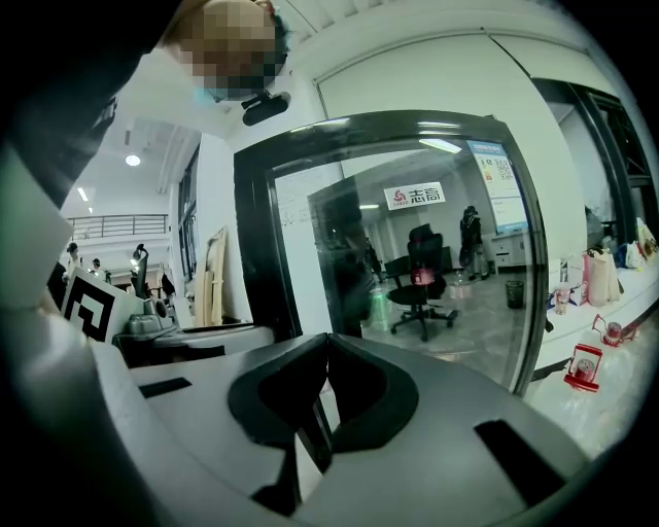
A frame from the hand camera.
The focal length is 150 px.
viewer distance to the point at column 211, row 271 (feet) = 4.8
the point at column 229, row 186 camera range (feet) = 4.6
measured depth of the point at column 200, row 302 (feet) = 4.9
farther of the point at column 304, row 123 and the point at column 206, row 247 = point at column 206, row 247
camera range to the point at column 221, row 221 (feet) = 5.0
